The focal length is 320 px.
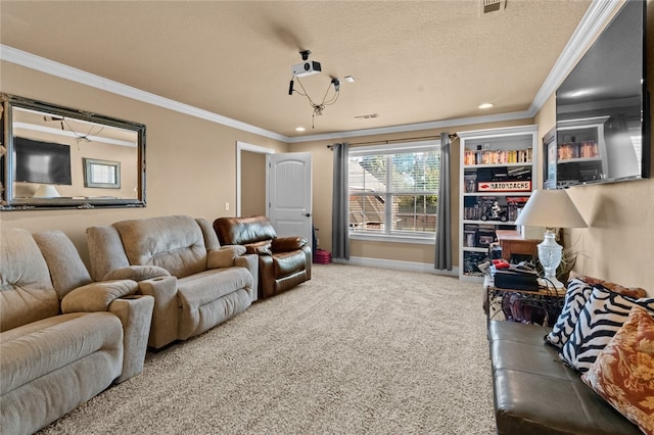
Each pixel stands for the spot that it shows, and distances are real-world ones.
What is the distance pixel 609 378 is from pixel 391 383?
1.24 m

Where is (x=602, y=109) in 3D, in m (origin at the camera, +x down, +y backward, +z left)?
(-0.63, -1.85, -1.60)

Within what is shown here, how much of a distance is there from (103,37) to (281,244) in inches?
118

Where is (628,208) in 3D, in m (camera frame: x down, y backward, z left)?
(-0.05, -1.72, -1.63)

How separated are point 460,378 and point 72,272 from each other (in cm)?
287

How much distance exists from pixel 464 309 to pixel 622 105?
2454 mm

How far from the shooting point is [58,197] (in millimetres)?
3016

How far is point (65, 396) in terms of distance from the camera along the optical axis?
68.1 inches

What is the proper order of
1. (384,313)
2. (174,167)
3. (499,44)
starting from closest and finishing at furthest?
(499,44) < (384,313) < (174,167)

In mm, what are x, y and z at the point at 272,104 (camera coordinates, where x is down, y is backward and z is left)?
(-1500, -4230, 726)

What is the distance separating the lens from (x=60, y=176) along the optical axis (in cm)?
304

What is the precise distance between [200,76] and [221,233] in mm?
1936

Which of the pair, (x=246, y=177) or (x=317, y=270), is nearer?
(x=317, y=270)

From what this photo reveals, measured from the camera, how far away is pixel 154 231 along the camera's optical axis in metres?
3.20

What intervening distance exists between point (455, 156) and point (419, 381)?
153 inches

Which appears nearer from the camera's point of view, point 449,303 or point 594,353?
point 594,353

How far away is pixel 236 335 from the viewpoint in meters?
2.85

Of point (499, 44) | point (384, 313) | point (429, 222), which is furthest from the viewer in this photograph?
point (429, 222)

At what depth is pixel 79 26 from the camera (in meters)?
2.31

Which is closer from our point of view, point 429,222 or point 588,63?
point 588,63

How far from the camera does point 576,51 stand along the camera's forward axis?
2.55m

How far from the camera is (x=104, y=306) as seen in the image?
82.7 inches

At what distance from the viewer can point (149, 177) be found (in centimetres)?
386
